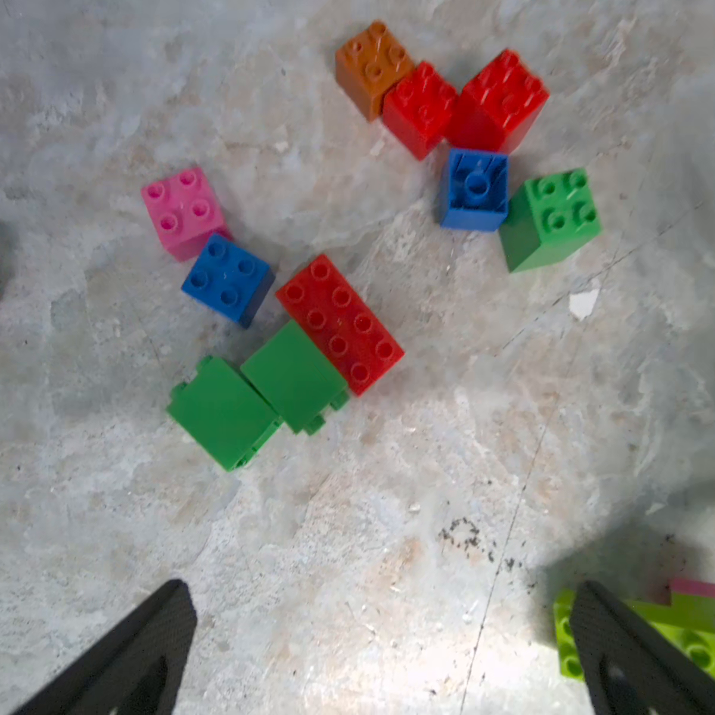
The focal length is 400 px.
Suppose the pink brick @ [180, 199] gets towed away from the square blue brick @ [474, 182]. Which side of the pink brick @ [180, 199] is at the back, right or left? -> right
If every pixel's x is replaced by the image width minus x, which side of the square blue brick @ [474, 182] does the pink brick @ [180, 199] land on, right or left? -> right
